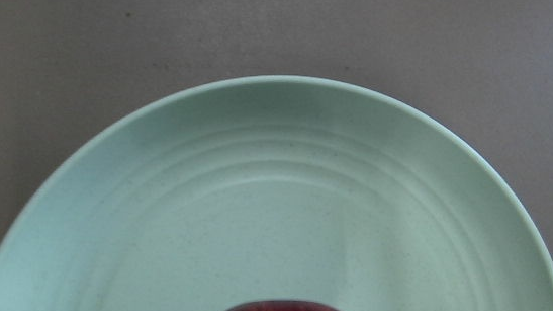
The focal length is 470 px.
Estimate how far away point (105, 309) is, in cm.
19.1
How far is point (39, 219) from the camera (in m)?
0.172
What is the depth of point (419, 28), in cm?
21.7
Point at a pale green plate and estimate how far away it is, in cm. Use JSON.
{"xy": [238, 190], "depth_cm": 19.9}
